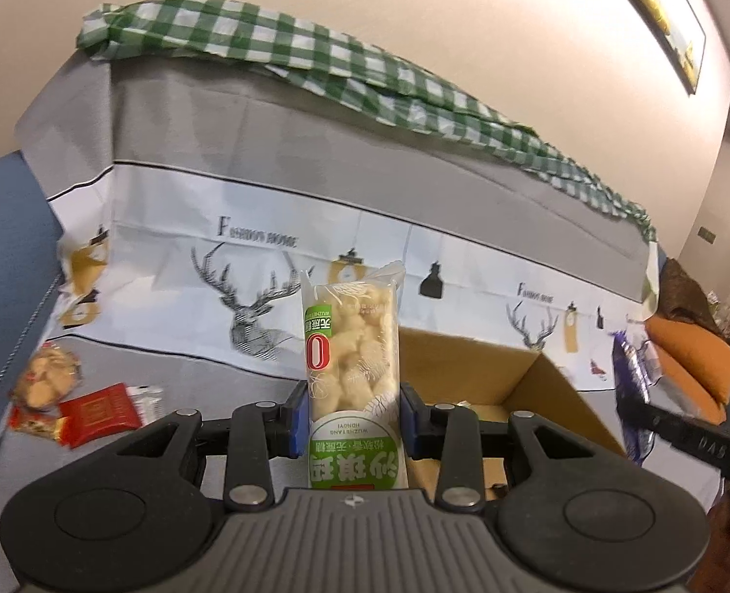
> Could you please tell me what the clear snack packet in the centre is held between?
The gripper's two fingers
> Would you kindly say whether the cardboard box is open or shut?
Open
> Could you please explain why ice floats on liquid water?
Ice floats because it is less dense than liquid water.
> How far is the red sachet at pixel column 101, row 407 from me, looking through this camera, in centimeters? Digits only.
25.6
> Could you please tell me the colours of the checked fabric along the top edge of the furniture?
Green and white
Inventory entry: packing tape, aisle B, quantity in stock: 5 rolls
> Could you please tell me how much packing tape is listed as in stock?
The entry lists 5 rolls of packing tape in stock.
